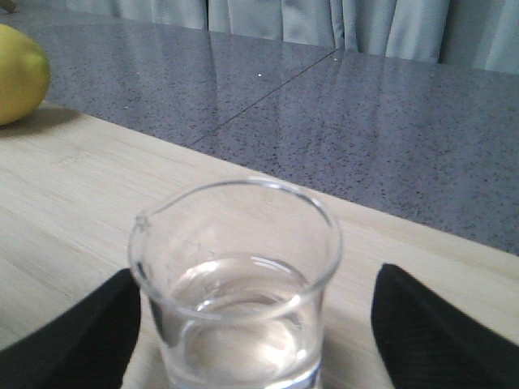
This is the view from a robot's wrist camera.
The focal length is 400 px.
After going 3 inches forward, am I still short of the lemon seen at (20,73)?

Yes

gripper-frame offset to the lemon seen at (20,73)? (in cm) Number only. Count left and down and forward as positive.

14.6, -4.9, 15.7

